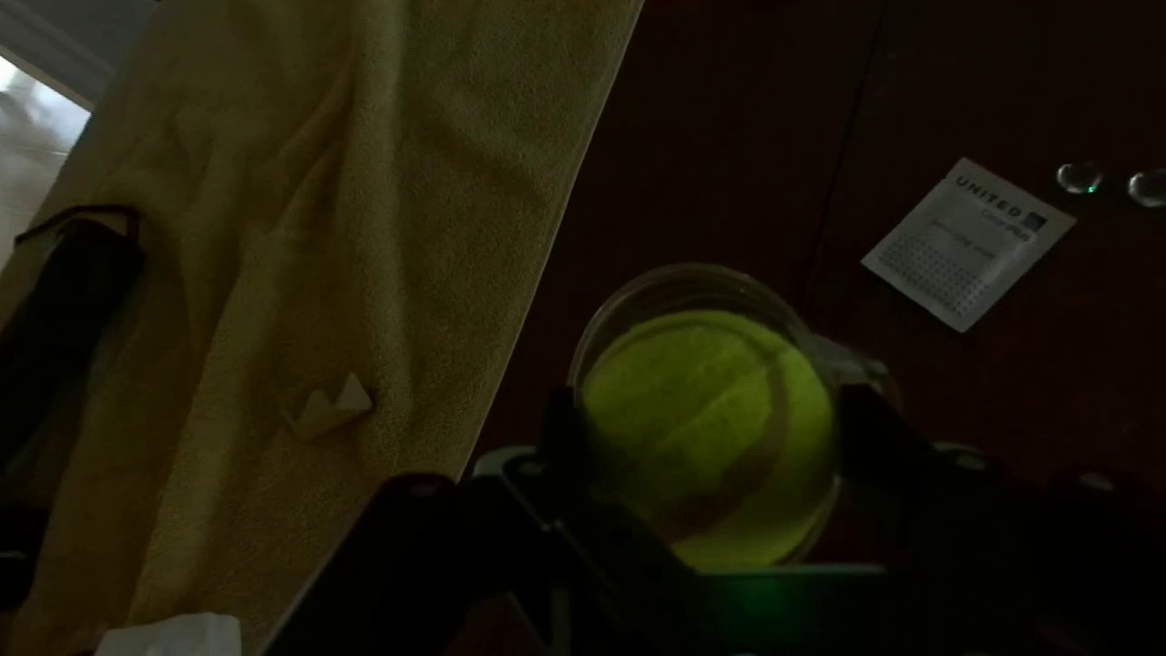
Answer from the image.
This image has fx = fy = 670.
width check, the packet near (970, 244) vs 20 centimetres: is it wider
Nope.
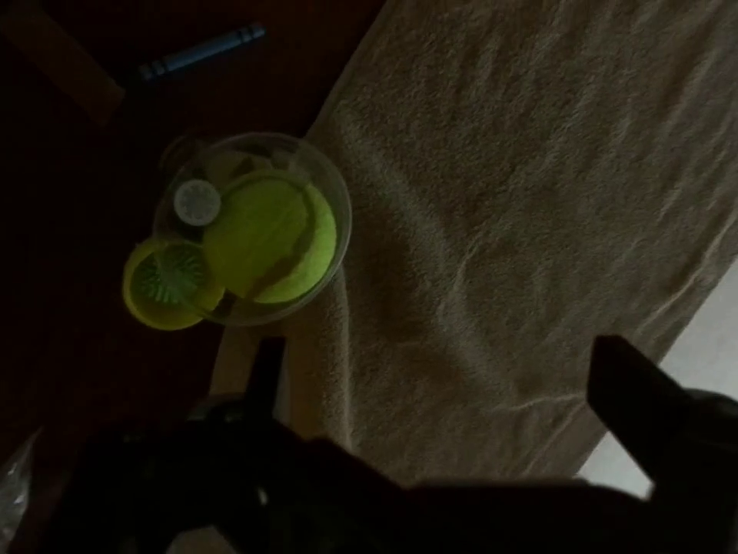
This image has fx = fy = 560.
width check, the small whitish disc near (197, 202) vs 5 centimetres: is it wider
Nope.
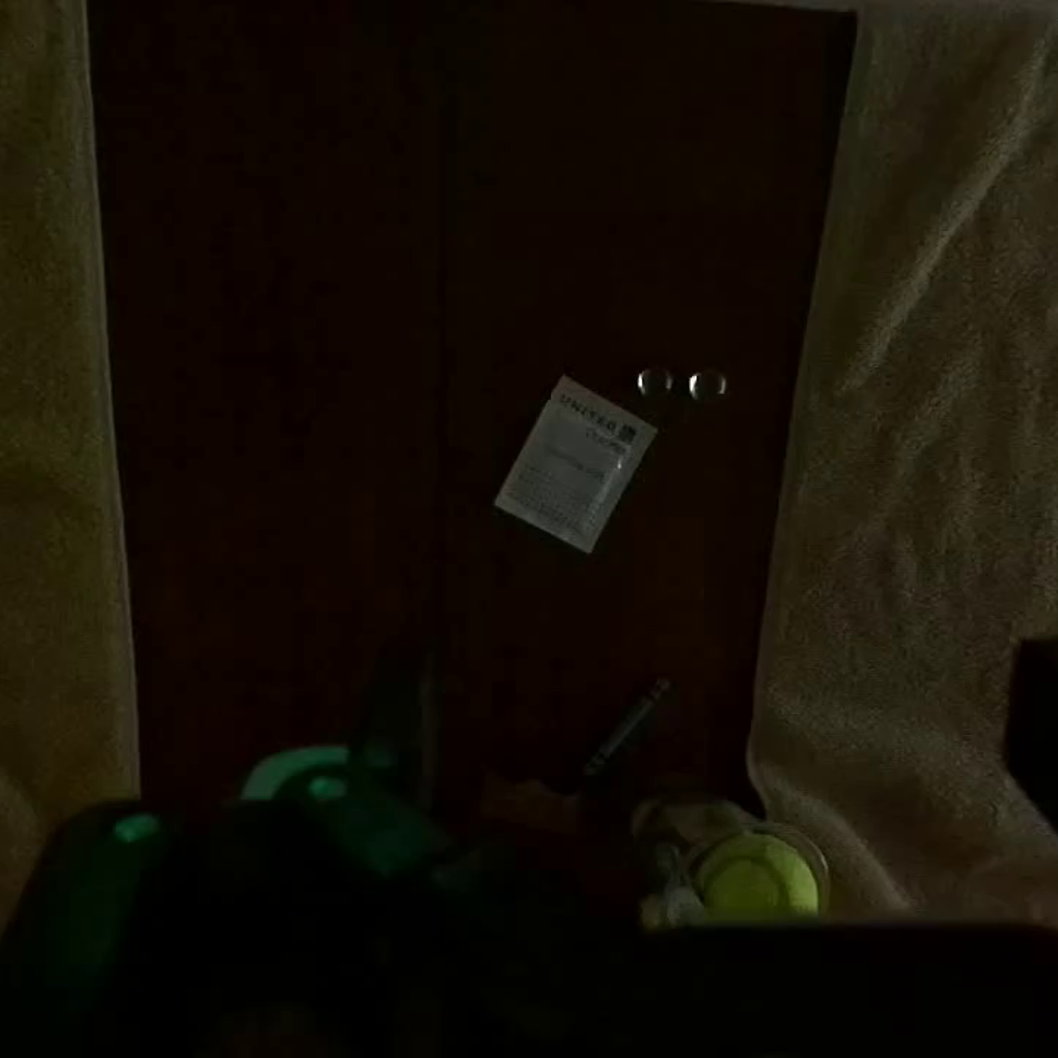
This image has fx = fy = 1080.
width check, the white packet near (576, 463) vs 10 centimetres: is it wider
Nope.
